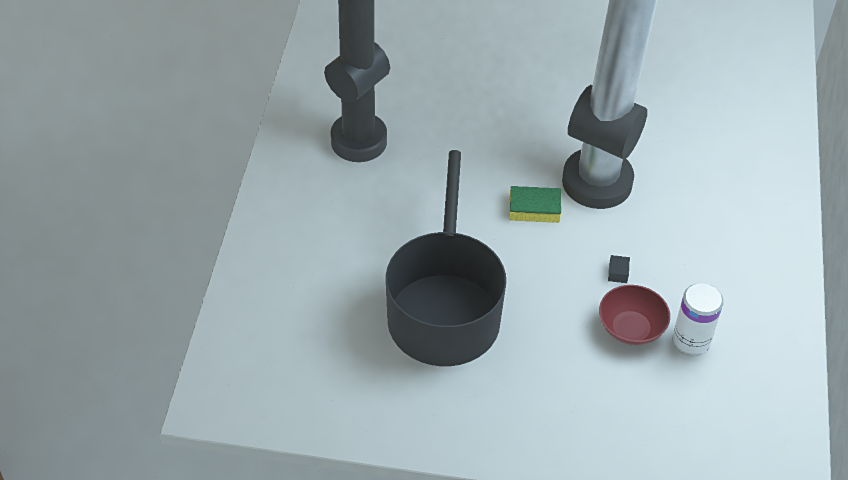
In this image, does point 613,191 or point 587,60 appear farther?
point 587,60

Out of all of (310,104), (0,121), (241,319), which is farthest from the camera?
(0,121)

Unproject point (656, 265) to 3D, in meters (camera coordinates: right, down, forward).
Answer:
(0.413, 0.045, 2.463)

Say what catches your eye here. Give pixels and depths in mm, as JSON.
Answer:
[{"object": "pot", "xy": [445, 290], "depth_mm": 2414}, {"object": "block", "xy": [619, 269], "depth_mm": 2426}]

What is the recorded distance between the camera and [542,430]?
224.0 centimetres

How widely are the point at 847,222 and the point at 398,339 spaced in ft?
3.772

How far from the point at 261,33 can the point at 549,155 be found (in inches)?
65.92

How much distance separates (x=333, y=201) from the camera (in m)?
2.545

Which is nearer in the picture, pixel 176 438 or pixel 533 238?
pixel 176 438

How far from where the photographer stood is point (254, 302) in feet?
7.854

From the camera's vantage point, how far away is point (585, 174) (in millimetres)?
2529

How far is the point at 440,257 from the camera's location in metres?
2.398

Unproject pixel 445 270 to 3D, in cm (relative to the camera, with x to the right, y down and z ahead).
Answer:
(3.8, 5.3, 242.5)

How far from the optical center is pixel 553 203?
2.512m

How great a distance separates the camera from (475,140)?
8.697 ft

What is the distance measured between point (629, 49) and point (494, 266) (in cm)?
42.5

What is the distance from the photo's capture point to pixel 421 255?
2.382 m

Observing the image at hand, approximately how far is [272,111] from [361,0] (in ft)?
1.423
